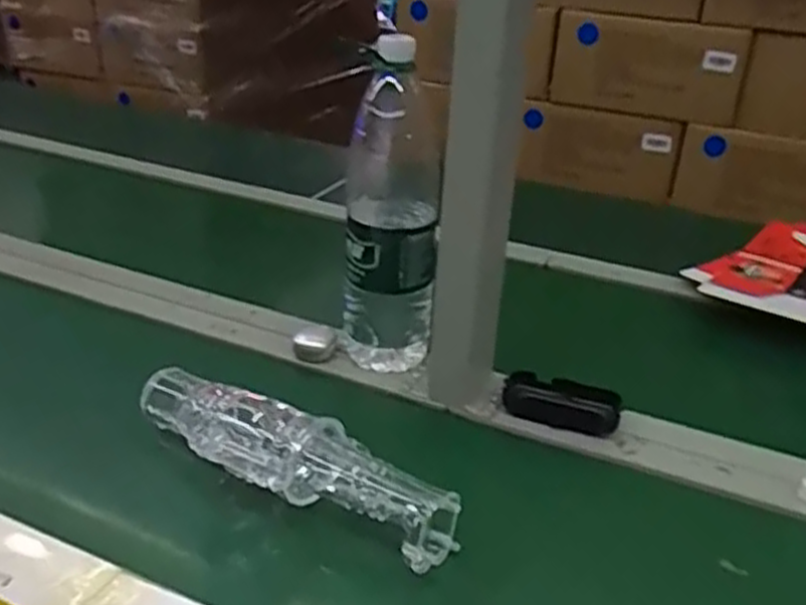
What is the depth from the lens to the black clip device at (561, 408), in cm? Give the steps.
Edge pixels: (503, 390), (620, 416)
Physical size parallel to the image plane ≈ 11.6 cm
Size in pixels = sqrt((620 - 503)^2 + (416 - 390)^2) = 120 px
Focal length ≈ 790 px
Depth = focal length * physical size / size in pixels = 790 * 11.6 / 120 = 76.4 cm
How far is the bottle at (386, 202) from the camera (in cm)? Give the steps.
Edge pixels: (403, 33), (381, 371)
Physical size parallel to the image plane ≈ 32.9 cm
Size in pixels = sqrt((403 - 381)^2 + (371 - 33)^2) = 339 px
Depth = focal length * physical size / size in pixels = 790 * 32.9 / 339 = 76.7 cm
